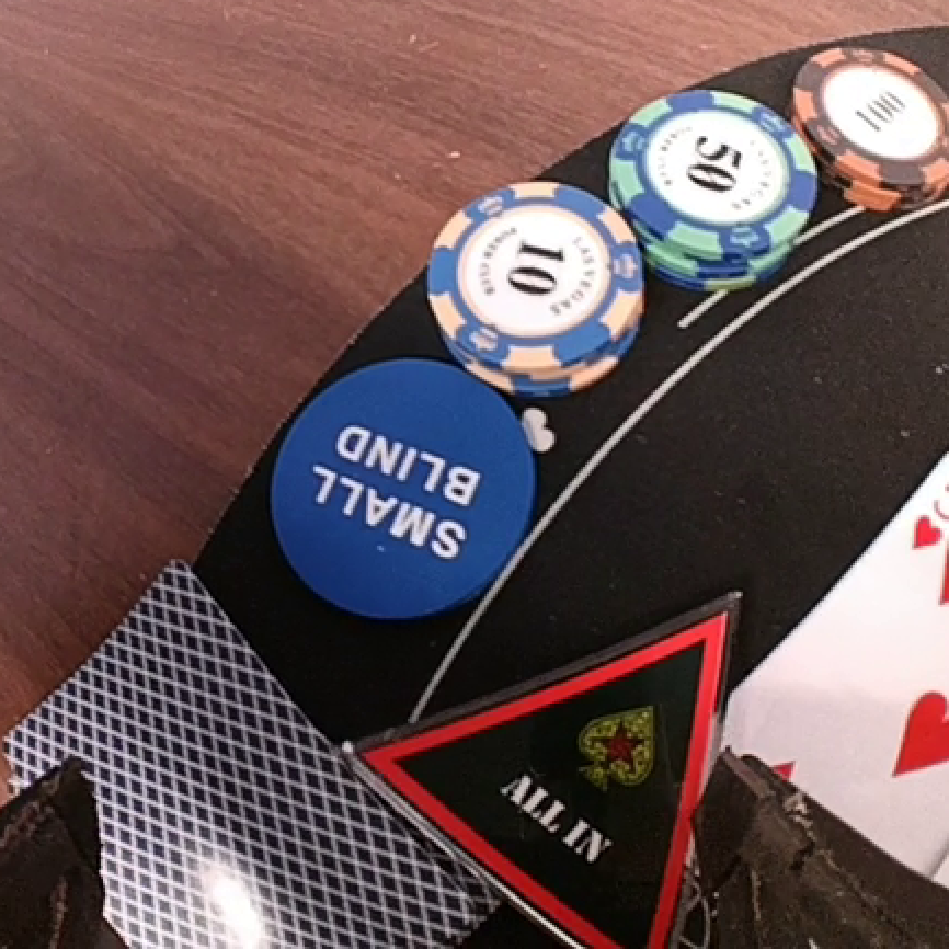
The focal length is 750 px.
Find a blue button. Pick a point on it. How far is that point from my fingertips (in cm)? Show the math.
Where the fingertips would meet: pixel (406, 815), depth ~ 9.2 cm
Blue button: pixel (406, 467), depth ~ 13.2 cm
Ahead = object depth - fingertip depth = 13.2 - 9.2 = 4.0 cm
Right of the fingertips ~ 0.0 cm
Down from the fingertips ~ -4.6 cm
Straight-line distance = sqrt(ahead**2 + right**2 + down**2) = sqrt(4.0**2 + 0.0**2 + (-4.6)**2) = 6.1 cm
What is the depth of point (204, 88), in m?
0.194
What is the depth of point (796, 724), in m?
0.102
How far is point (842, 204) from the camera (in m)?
0.130
